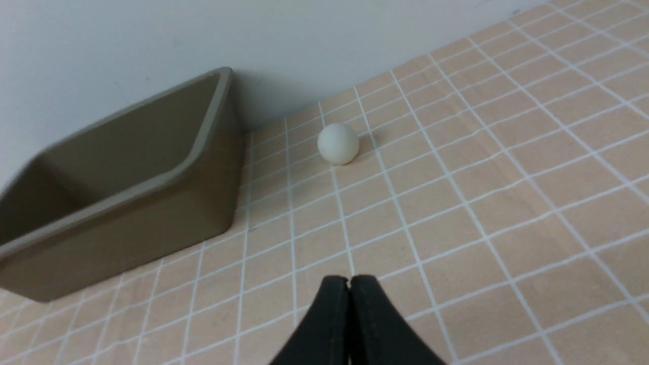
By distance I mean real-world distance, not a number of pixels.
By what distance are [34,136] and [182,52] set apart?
0.753 feet

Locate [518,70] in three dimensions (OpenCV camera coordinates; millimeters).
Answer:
(179, -117, 448)

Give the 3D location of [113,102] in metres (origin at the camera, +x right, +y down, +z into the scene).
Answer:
(-0.273, -0.109, 0.571)

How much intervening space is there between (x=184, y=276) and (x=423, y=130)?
0.852 ft

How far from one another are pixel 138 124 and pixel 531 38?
0.462 m

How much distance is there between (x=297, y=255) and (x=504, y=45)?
32.4 centimetres

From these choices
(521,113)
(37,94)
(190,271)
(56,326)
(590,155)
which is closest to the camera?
(590,155)

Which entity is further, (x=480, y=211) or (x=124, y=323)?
(x=124, y=323)

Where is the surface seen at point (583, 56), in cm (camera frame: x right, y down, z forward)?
(22.8, -12.3, 42.2)

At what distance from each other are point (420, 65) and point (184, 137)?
303mm

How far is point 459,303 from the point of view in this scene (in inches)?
10.98

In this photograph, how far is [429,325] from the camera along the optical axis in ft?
0.905

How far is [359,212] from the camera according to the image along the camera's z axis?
383 mm

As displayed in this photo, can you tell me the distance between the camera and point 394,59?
0.564 meters

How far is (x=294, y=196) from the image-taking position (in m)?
0.444

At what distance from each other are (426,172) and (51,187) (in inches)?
18.72

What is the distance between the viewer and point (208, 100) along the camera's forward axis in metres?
0.555

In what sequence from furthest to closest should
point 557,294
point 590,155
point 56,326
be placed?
1. point 56,326
2. point 590,155
3. point 557,294

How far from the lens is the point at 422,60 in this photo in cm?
55.3

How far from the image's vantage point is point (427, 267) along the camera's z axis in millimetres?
310

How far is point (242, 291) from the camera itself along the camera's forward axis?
372mm

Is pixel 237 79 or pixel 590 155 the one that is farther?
pixel 237 79

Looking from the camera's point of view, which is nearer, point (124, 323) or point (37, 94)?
point (124, 323)
